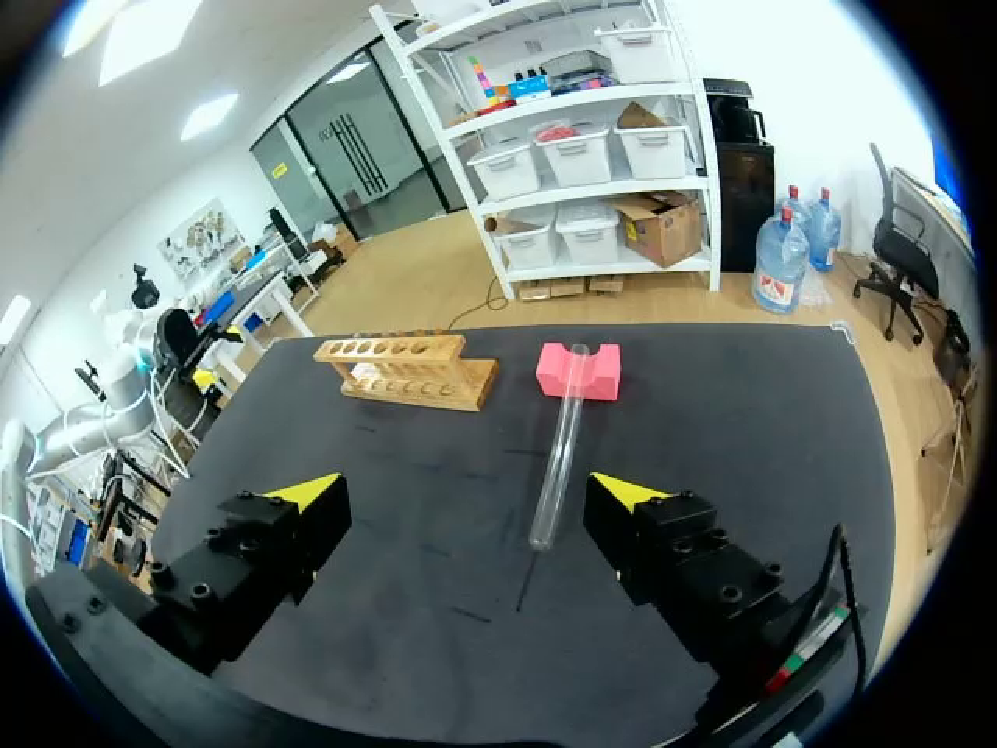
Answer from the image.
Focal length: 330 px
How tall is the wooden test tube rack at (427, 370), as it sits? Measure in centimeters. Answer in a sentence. I'd say 8.5cm.
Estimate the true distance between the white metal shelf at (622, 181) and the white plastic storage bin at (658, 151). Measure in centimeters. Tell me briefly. 21.8cm or so.
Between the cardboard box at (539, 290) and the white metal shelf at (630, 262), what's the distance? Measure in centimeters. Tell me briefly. Somewhere around 53.0cm.
